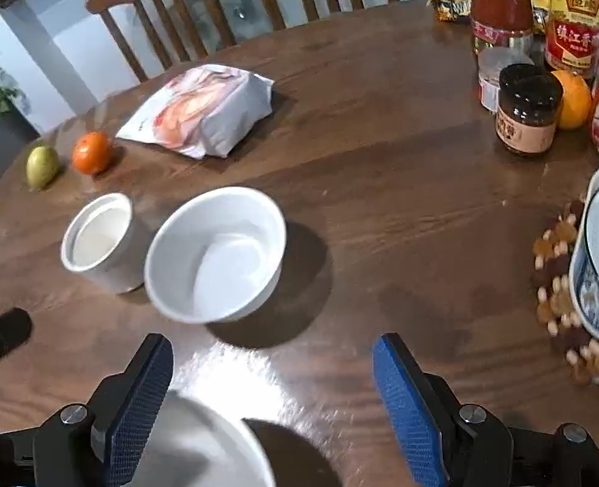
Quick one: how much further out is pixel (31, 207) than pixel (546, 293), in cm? The depth gap between pixel (546, 293) and the farther pixel (31, 207) is 26.7 centimetres.
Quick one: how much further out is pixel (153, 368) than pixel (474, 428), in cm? The depth gap between pixel (474, 428) and the farther pixel (153, 368) is 2.6 centimetres.
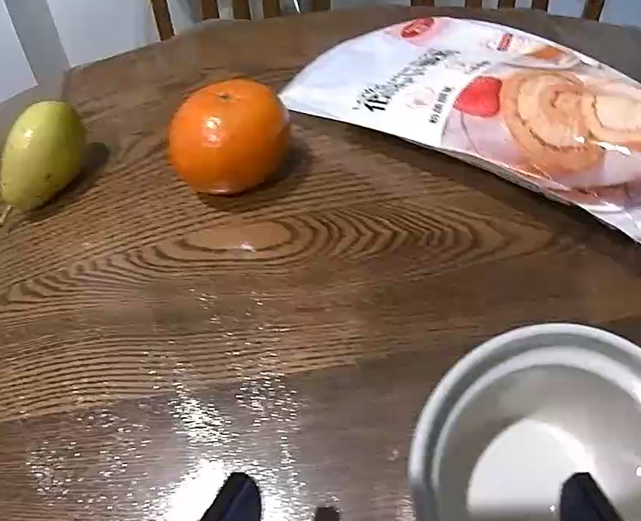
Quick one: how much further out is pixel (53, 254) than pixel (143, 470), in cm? The depth gap between pixel (143, 470) and the farther pixel (53, 254) is 7.7 centimetres.
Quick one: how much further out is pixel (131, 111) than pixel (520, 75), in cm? The depth gap between pixel (520, 75) and the farther pixel (131, 111) is 9.8 centimetres.
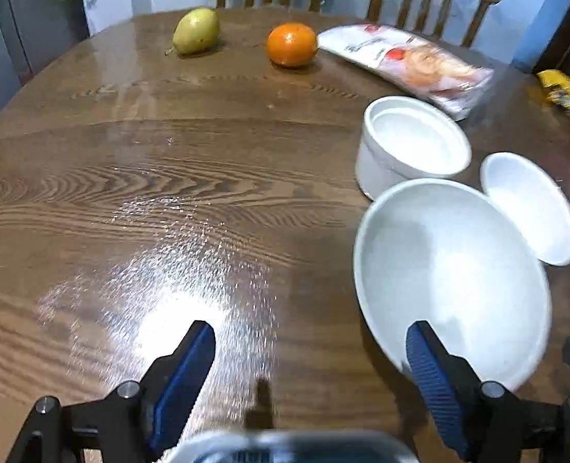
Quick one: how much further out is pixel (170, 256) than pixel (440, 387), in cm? The depth gap between pixel (440, 387) and the farther pixel (170, 256) is 14.1 centimetres.
